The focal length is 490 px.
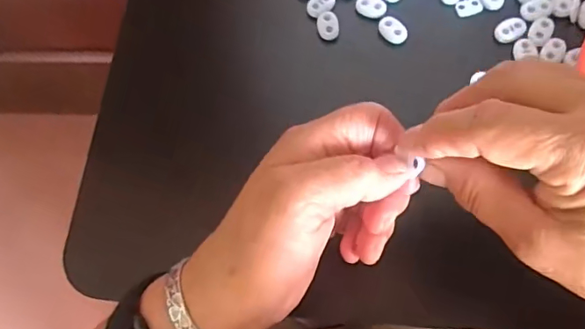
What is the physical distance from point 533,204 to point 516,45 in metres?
0.19

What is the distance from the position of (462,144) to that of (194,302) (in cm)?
12.9

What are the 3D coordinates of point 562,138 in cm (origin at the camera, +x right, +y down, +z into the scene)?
(9.3, -0.9, 16.5)

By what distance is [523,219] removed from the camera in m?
0.19

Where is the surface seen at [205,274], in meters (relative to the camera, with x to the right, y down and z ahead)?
(-0.037, 0.048, 0.215)

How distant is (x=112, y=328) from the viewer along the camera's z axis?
0.744 ft

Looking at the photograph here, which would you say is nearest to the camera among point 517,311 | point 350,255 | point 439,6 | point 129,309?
point 129,309

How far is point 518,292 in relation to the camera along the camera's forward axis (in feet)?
1.01

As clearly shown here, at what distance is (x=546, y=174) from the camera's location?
0.17 meters

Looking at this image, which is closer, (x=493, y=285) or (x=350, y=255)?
(x=350, y=255)

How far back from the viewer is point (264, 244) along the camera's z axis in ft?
0.64

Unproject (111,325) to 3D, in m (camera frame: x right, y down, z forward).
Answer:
(-0.082, 0.074, 0.227)

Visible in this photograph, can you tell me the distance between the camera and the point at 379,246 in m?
0.24

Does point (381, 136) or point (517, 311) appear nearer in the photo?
point (381, 136)

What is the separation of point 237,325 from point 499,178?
0.13 m

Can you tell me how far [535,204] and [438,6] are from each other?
21.9cm

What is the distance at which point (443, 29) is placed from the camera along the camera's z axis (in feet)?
1.18

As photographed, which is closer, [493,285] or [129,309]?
[129,309]

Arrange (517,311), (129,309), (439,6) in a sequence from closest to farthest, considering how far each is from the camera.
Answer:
(129,309)
(517,311)
(439,6)

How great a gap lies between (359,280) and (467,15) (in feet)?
0.71

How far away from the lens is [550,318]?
28.6 cm

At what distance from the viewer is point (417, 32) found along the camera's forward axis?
36.2 centimetres

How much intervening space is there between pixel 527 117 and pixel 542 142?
1.0 cm
